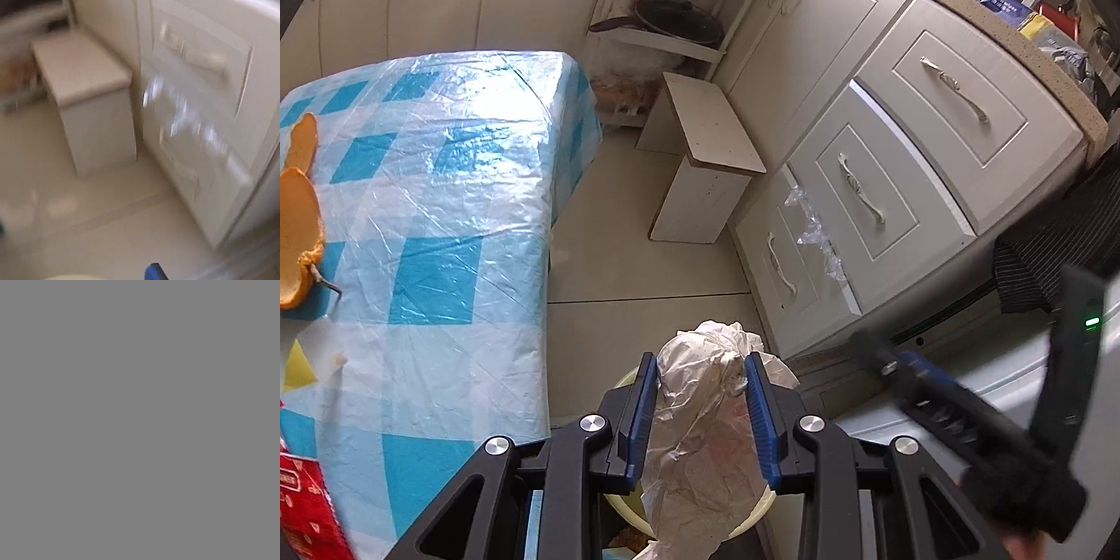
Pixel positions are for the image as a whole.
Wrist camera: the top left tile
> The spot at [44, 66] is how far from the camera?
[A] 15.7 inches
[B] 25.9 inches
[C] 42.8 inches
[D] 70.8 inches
B
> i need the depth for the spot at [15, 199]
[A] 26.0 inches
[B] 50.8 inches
A
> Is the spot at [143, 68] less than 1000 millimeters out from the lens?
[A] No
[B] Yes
B
